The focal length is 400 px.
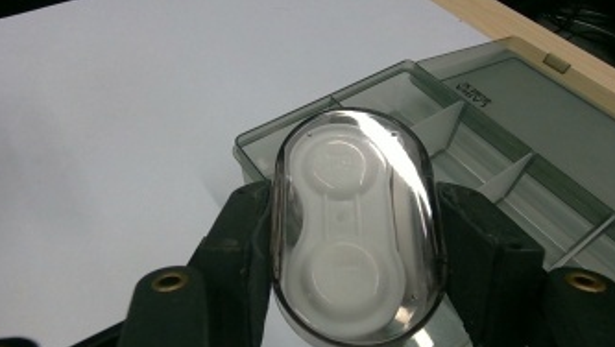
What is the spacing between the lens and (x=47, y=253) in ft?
0.698

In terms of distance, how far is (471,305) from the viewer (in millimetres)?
77

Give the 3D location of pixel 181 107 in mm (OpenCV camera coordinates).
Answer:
(-88, -46, 287)

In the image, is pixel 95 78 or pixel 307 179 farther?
pixel 95 78

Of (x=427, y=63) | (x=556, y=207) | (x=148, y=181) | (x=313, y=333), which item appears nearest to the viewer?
(x=313, y=333)

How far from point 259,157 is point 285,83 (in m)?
0.111

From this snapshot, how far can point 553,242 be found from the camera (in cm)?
21.9

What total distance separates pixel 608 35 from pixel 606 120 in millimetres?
1475

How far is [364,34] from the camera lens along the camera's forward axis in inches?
13.83

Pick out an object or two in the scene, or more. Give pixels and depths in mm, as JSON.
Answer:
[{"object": "smoky grey compartment box", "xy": [521, 191], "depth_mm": 228}]

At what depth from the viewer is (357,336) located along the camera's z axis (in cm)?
7.5

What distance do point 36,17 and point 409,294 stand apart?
15.86 inches

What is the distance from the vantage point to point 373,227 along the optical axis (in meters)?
0.079

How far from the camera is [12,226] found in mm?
223

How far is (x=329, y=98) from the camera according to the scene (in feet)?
0.769

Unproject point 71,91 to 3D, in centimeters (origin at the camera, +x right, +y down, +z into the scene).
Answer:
(-17.0, -5.9, 29.5)

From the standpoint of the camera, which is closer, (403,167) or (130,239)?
(403,167)

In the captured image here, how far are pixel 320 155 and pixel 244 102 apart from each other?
0.709 ft
